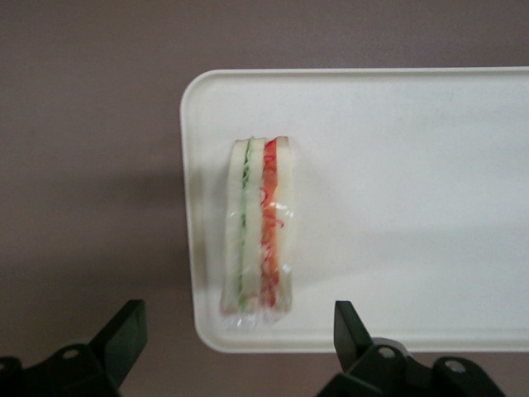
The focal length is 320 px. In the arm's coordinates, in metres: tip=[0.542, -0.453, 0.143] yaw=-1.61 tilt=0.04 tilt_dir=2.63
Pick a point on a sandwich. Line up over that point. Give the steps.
Sandwich: pixel (257, 227)
Going straight down, the gripper lands at: (249, 265)
Gap right in the image ≈ 0.005 m
Gap up in the image ≈ 0.020 m
Image right, in the arm's axes = (cos(yaw), sin(yaw)) = (cos(-1.61), sin(-1.61)) = (-0.039, -0.999)
Image up, in the arm's axes = (-sin(yaw), cos(yaw)) = (0.999, -0.039)
Move = gap right * image right + gap up * image up = 0.005 * (-0.039, -0.999) + 0.020 * (0.999, -0.039) = (0.020, -0.006) m
Target = tip + move = (0.542, -0.453) + (0.020, -0.006) = (0.562, -0.459) m
Distance to move = sqrt(0.020^2 + (-0.006)^2) = 0.021 m
Lined up before moving (within 0.02 m)? 0.021 >= 0.02, so no
